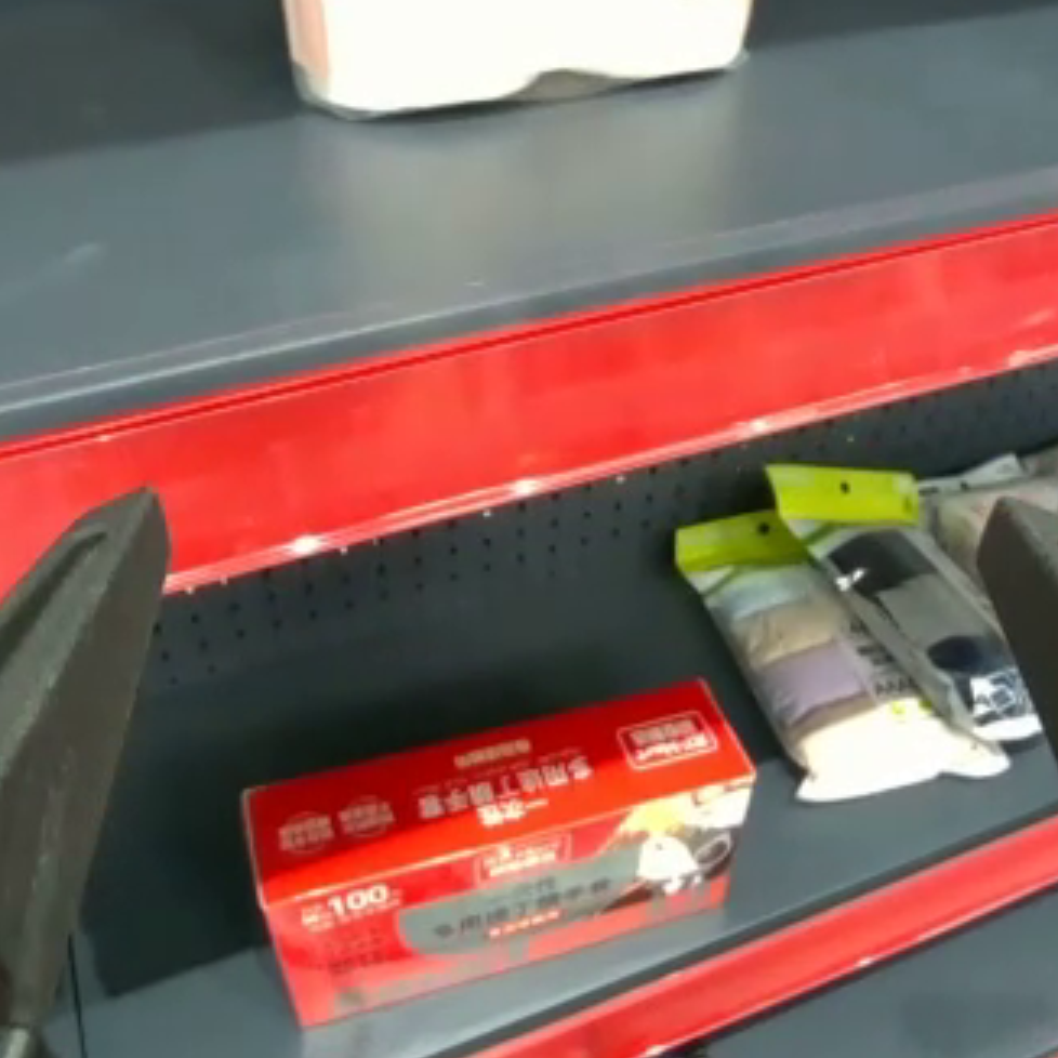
Before I go further, how long is the red box at (x=462, y=855)?

23.9 cm

